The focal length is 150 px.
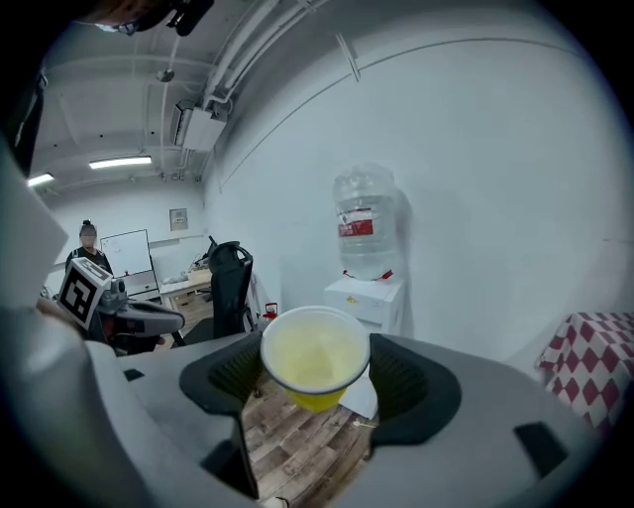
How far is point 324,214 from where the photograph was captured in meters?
0.91

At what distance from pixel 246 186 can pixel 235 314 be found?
136.5 centimetres

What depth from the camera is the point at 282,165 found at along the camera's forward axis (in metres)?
1.08

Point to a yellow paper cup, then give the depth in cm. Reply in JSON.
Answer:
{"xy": [315, 364], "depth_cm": 10.0}

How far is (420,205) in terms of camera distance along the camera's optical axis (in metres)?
0.56

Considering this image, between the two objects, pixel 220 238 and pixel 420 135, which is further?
pixel 220 238

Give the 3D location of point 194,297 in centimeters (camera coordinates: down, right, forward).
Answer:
(90.4, -272.6, 272.1)

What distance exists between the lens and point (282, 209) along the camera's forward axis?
1.15 meters

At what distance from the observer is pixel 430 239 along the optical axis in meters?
0.56

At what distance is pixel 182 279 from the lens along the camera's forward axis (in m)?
1.32

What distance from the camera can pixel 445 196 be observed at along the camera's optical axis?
489 mm

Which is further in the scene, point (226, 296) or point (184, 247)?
point (184, 247)

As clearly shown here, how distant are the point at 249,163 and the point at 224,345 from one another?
1859mm

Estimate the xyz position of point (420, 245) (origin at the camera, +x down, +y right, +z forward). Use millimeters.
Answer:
(-48, 459, 592)

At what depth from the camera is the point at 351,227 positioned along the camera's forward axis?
550 millimetres

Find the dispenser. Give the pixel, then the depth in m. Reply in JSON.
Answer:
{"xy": [376, 301], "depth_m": 0.487}

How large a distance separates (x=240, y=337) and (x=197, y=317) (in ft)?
9.12

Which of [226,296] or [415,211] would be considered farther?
[226,296]

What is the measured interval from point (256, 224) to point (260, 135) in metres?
0.93
